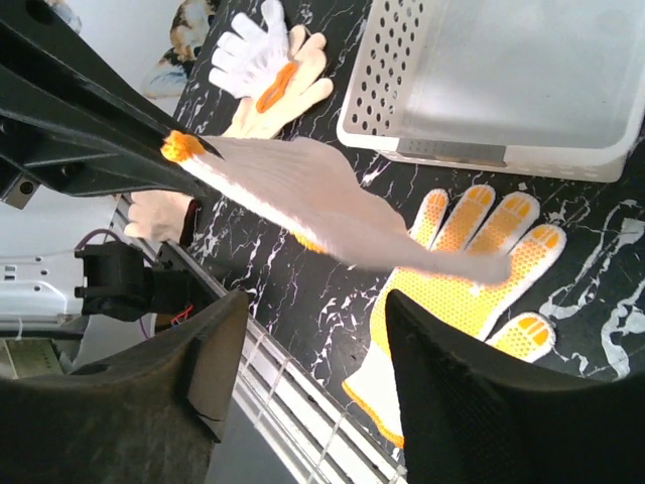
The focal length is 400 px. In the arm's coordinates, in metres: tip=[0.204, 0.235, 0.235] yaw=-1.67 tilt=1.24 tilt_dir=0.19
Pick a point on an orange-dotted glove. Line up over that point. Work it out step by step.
Orange-dotted glove: pixel (467, 307)
Going straight down, the gripper lands at: (488, 329)
Error right in the image ≈ -0.015 m
Error up in the image ≈ 0.019 m
Image right, in the arm's axes = (cos(yaw), sin(yaw)) = (cos(-1.67), sin(-1.67)) = (-0.099, -0.995)
Image up, in the arm's axes = (-sin(yaw), cos(yaw)) = (0.995, -0.099)
Move = error right * image right + error up * image up = -0.015 * (-0.099, -0.995) + 0.019 * (0.995, -0.099) = (0.020, 0.013) m
New position = tip + move = (0.204, 0.235) + (0.020, 0.013) = (0.224, 0.248) m
Distance to move = sqrt(0.020^2 + 0.013^2) = 0.024 m
Lined up already (within 0.02 m)? 0.024 >= 0.02, so no
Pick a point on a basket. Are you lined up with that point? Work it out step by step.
Basket: pixel (509, 86)
Going straight down, the gripper lands at: (488, 329)
Error right in the image ≈ 0.040 m
Error up in the image ≈ 0.203 m
Image right, in the arm's axes = (cos(yaw), sin(yaw)) = (cos(-1.67), sin(-1.67)) = (-0.099, -0.995)
Image up, in the arm's axes = (-sin(yaw), cos(yaw)) = (0.995, -0.099)
Move = error right * image right + error up * image up = 0.040 * (-0.099, -0.995) + 0.203 * (0.995, -0.099) = (0.198, -0.060) m
New position = tip + move = (0.204, 0.235) + (0.198, -0.060) = (0.402, 0.175) m
Distance to move = sqrt(0.198^2 + (-0.060)^2) = 0.207 m
Lined up (within 0.02 m)? 0.207 >= 0.02, so no
